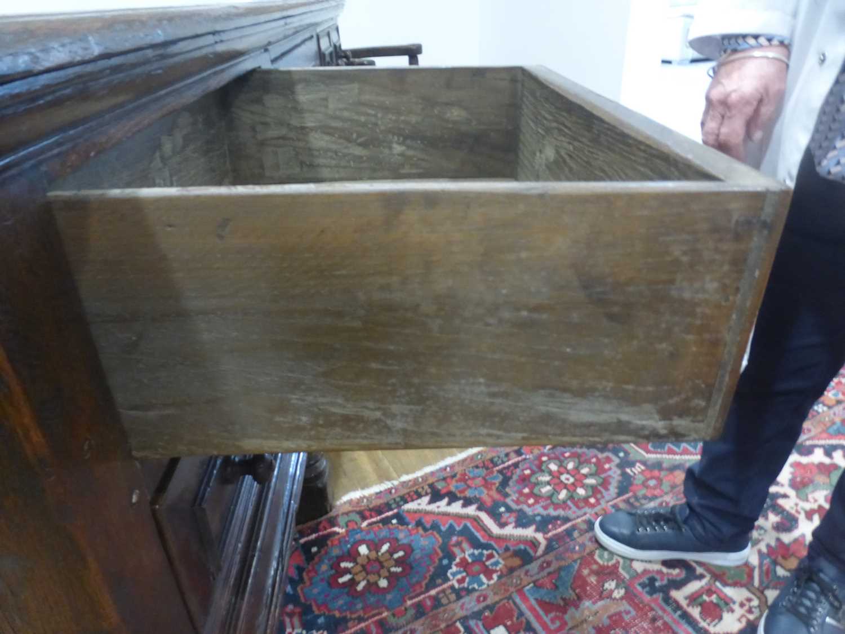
Determine the physical width of the black leather sneaker at (663, 537). Tell me briefly. Looks like 0.10 m.
The white shoe sole at (671, 554), length end to end? Tell me briefly. About 0.26 m, I think.
Okay, and how long is the black leather sneaker at (663, 537)? Tell me briefly. 0.28 m.
